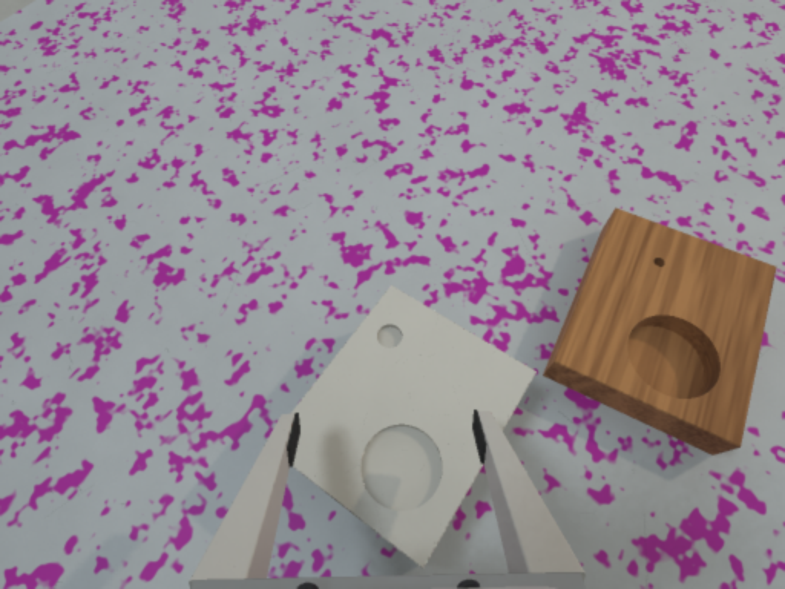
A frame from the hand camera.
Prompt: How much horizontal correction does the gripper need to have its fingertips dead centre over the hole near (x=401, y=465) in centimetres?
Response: about 1.3 centimeters

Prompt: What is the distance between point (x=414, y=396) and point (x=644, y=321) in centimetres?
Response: about 12.3 centimeters

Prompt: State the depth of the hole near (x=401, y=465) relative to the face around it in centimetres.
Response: about 0.4 centimeters

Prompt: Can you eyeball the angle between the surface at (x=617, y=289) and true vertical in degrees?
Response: about 90 deg

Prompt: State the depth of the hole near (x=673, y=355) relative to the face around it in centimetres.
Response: about 1.3 centimeters

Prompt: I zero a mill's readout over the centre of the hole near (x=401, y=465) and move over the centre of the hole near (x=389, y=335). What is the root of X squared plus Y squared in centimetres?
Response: about 5.5 centimeters

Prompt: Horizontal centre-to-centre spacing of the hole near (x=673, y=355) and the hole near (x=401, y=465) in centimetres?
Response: about 13.5 centimeters

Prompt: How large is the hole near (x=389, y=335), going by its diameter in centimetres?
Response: about 1.1 centimeters

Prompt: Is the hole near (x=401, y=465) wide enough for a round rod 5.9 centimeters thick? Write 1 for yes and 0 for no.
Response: 0

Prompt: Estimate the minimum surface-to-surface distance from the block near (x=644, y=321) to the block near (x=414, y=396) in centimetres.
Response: about 1.6 centimeters

